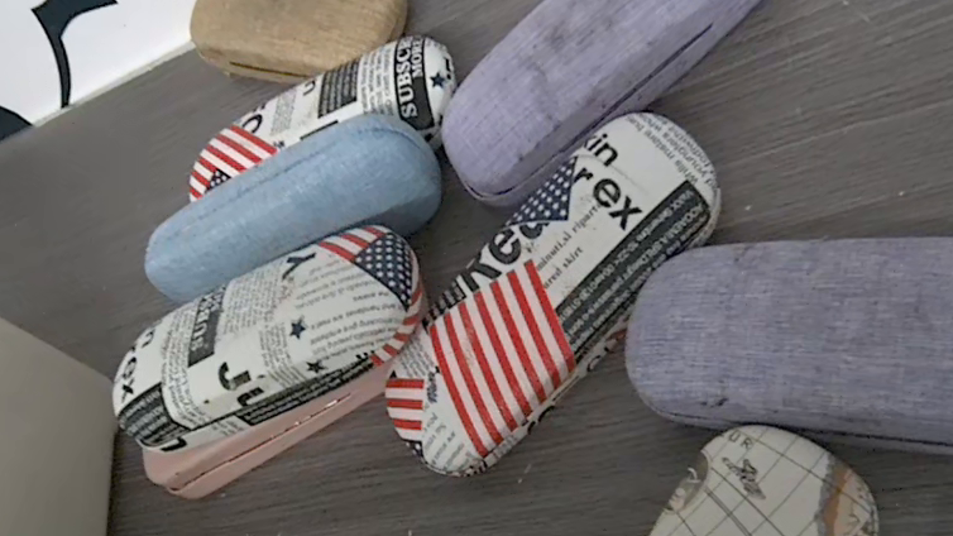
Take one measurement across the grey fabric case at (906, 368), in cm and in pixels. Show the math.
Actual span ≈ 6.1 cm
Opposite edges: (902, 448), (915, 238)
Span in the image = sqrt((915 - 902)^2 + (448 - 238)^2) = 210 px
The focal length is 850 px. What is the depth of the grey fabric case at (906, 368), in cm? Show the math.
Distance = focal length * actual span / span in the image = 850 * 6.1 / 210 = 24.7 cm
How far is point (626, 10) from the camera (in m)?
0.346
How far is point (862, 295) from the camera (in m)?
0.265
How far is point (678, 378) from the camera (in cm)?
29.1
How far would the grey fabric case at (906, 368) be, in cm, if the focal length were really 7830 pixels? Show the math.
Distance = focal length * actual span / span in the image = 7830 * 6.1 / 210 = 227.4 cm
